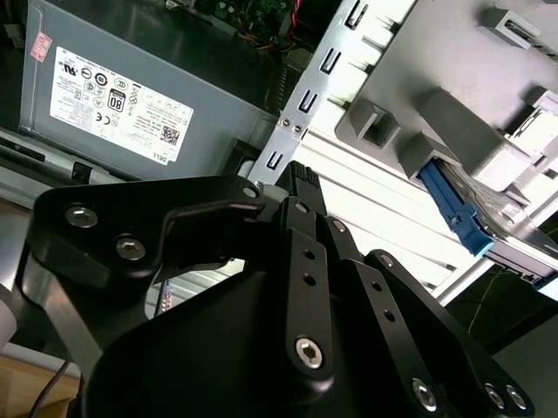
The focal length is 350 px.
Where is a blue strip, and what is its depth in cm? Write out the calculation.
Location: (459, 215)
Edges: (443, 216), (467, 202)
Span in pixels = √((467 − 443)² + (216 − 202)²) = 28 px
True span ≈ 2.1 cm
Distance from the camera = focal length × true span ÷ span in pixels = 350 × 2.1 ÷ 28 = 26.2 cm
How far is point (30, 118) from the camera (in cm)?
20.4
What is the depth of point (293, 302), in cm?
7.4
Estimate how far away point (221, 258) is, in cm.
10.7
